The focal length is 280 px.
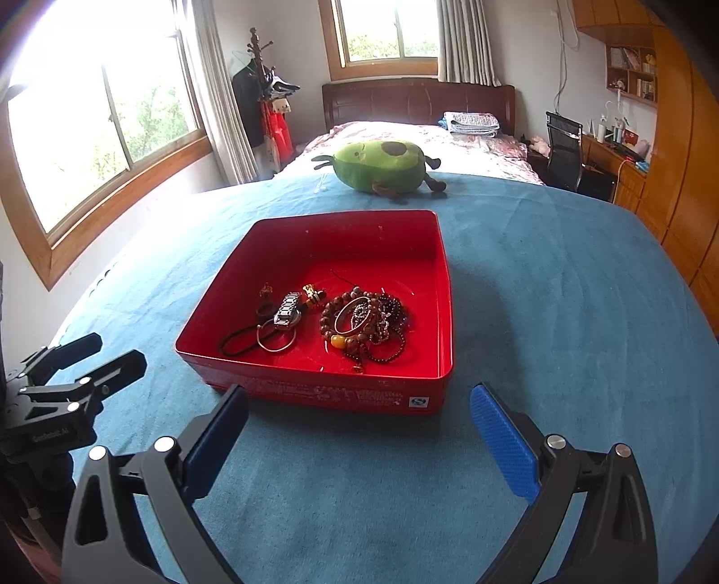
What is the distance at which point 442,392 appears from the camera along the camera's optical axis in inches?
7.49

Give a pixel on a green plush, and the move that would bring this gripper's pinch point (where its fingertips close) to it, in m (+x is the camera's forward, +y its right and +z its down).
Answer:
[380, 165], offset (0.324, 0.038, -0.291)

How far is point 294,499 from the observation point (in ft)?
0.589

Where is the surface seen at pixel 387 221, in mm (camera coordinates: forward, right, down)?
(337, 36, -108)

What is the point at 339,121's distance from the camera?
2217 mm

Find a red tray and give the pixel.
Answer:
[443,287]

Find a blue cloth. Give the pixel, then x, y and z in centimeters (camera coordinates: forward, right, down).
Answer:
(561,314), at (26.6, 24.2, 0.9)

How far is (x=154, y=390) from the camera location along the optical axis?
0.259 m

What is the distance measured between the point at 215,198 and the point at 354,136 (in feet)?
5.555

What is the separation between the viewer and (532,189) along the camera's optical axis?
48.5cm

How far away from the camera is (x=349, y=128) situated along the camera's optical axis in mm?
2020

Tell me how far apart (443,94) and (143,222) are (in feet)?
8.191

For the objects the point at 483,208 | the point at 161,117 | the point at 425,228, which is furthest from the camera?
the point at 161,117

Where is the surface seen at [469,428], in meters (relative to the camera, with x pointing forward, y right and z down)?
(0.206, 0.094, 0.103)

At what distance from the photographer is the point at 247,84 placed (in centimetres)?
151.2

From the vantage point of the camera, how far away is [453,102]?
6.061ft

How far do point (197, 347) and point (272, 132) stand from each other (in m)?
2.243

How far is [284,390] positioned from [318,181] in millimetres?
534

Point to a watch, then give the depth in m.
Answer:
(287, 308), 0.297 m

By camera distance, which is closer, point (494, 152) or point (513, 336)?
point (513, 336)

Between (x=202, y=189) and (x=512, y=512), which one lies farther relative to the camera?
(x=202, y=189)
